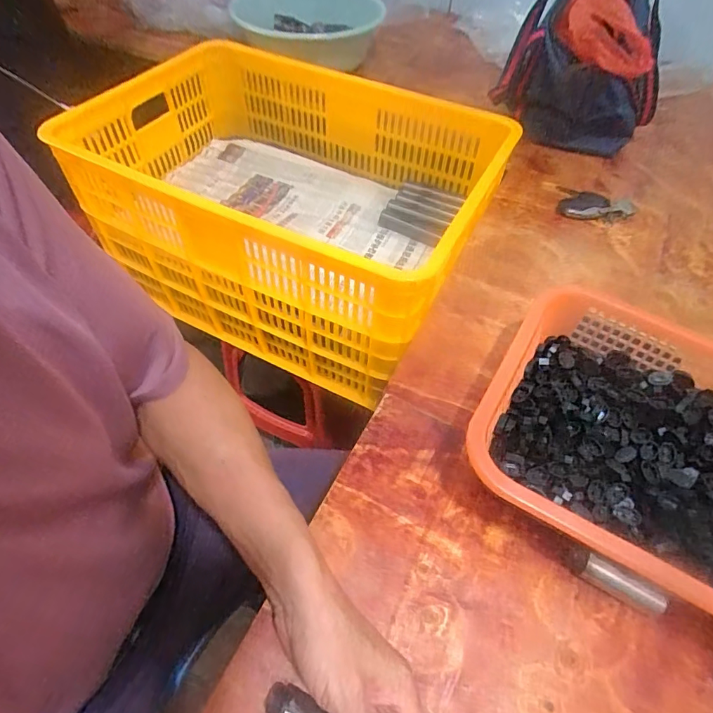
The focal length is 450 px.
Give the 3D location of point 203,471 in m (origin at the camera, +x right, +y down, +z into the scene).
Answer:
(-0.127, 0.096, 0.379)

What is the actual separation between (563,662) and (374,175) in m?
0.769

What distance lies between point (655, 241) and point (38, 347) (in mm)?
745

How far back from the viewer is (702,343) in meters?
0.444

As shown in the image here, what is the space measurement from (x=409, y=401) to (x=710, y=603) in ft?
0.940

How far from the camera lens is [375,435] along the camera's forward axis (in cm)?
47.0

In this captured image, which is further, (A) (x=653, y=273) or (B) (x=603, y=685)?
(A) (x=653, y=273)

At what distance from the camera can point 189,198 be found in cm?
54.4

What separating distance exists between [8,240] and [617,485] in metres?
0.492

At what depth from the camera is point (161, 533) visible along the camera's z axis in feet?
1.384

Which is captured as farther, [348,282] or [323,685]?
[348,282]

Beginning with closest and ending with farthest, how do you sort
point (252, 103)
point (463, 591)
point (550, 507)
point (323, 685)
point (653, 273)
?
point (323, 685)
point (550, 507)
point (463, 591)
point (653, 273)
point (252, 103)

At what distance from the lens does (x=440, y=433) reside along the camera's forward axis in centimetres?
47.4

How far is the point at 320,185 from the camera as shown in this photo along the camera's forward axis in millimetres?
835

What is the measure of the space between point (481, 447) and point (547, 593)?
0.147 m

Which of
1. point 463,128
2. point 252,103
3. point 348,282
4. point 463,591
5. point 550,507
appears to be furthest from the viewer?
point 252,103

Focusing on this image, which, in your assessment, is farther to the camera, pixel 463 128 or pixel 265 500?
pixel 463 128

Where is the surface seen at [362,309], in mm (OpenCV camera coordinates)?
(8, -58, 562)

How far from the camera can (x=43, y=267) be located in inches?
9.96

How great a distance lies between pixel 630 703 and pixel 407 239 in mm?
629

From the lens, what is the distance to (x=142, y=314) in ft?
1.132

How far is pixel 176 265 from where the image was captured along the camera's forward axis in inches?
27.69

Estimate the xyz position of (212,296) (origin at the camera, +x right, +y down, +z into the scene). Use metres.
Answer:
(-0.226, -0.095, 0.715)
